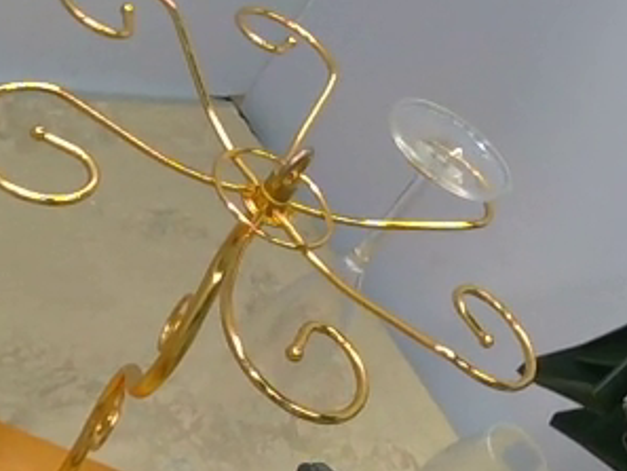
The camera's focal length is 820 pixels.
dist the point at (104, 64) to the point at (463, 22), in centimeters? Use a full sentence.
The Euclidean distance from the point at (104, 64) to the point at (463, 22) measures 37.9 cm.
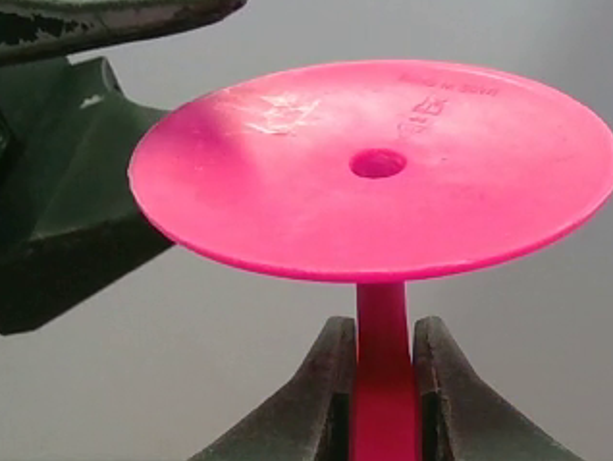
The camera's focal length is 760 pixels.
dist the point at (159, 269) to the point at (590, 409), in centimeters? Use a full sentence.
The Euclidean distance from the point at (159, 269) to the point at (590, 409) measures 46.0 cm.
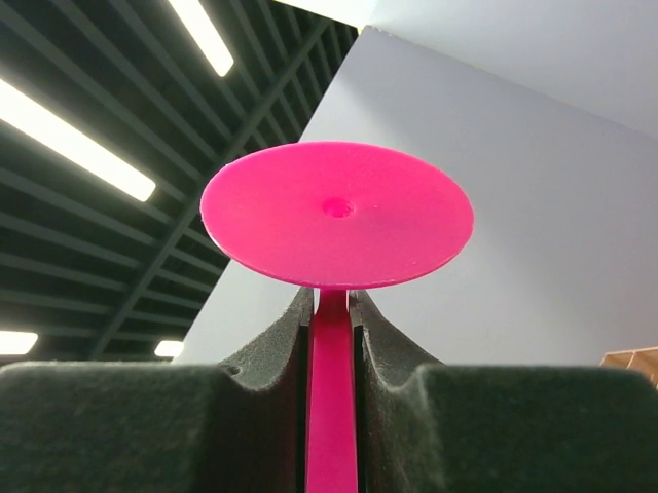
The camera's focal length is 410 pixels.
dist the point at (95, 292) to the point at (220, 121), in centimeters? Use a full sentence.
The Euclidean distance from the point at (95, 292) to the point at (220, 121) measures 114.7 cm.
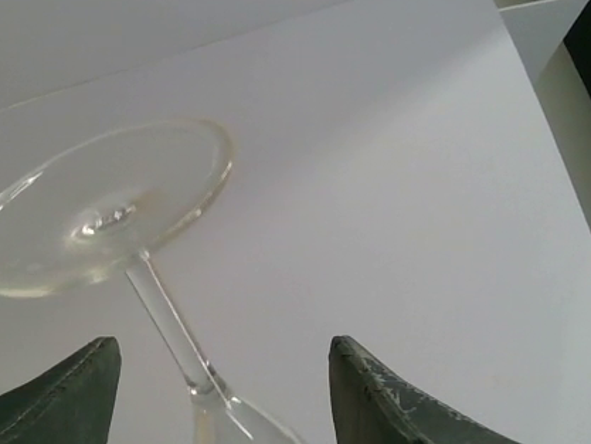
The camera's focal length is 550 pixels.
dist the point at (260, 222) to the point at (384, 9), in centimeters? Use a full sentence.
The Euclidean distance from the point at (260, 222) to the point at (384, 9) measures 33.4 cm.
